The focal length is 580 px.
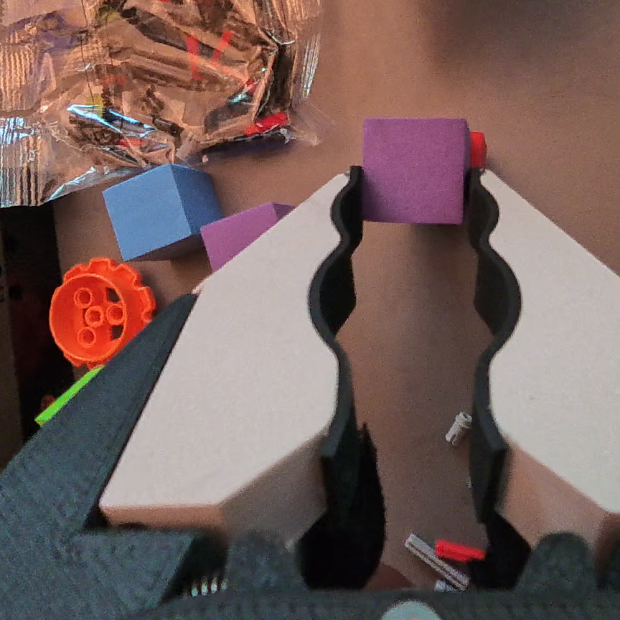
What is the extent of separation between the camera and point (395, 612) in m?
0.055

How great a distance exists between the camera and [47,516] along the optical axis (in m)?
0.072

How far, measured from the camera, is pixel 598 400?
71 mm

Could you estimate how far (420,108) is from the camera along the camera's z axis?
18.4 centimetres

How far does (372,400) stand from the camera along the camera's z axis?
0.661 ft

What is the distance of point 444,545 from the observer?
7.61 inches

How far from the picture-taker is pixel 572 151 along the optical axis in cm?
16.8
